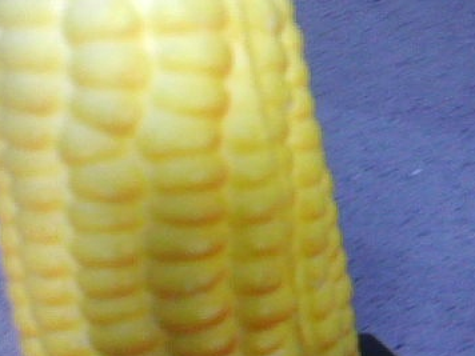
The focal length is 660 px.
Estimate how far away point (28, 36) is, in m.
0.074
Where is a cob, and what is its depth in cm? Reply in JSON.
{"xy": [162, 182], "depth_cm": 7.5}
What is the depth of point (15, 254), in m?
0.084
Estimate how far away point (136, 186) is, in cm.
7.5
